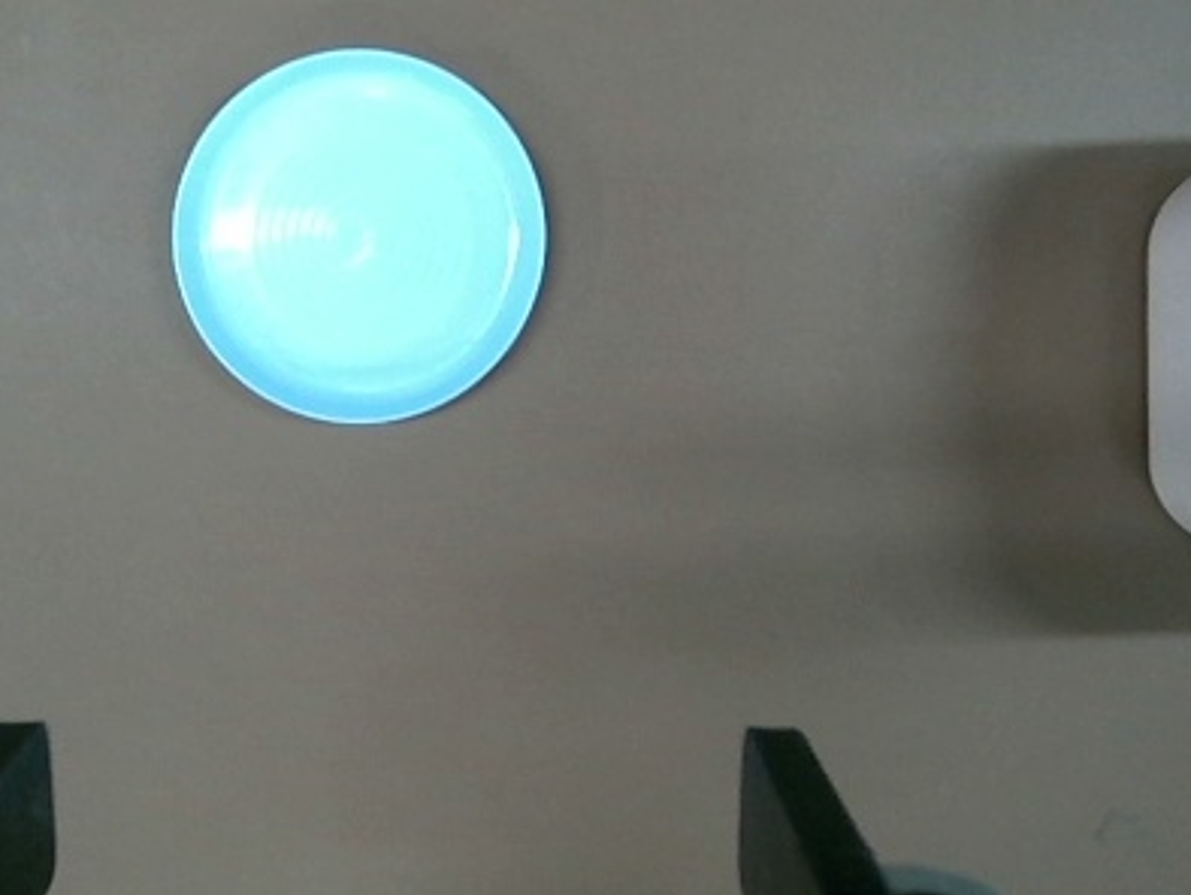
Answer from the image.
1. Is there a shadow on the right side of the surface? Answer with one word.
Yes
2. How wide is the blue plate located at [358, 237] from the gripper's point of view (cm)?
Roughly 18.7 cm
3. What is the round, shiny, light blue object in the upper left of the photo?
It is a plate.
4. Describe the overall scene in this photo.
A shiny light blue plate rests on a plain grayish-brown surface, with part of a pale, rounded-corner object at the right edge casting a shadow. Two dark gripper fingers reach in from the bottom, and a sliver of a curved, grayish-teal object shows beside the right one.
